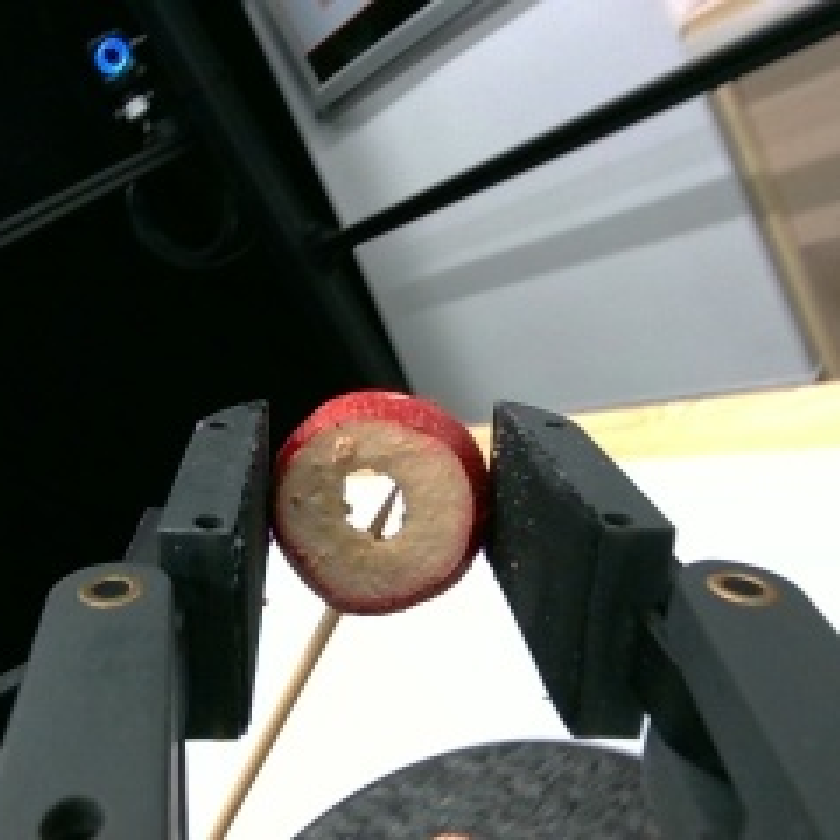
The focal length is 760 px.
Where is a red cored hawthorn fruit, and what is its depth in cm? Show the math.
Location: (386, 432)
Endpoints: (381, 393), (381, 610)
Span in pixels = 610 − 393 = 217 px
Real span ≈ 3.1 cm
Depth = focal length × real span / span in pixels = 760 × 3.1 / 217 = 10.9 cm
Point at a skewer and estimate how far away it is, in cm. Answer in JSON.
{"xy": [316, 652], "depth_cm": 42.5}
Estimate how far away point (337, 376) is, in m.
1.666
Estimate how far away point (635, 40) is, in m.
1.242
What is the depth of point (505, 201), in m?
1.553
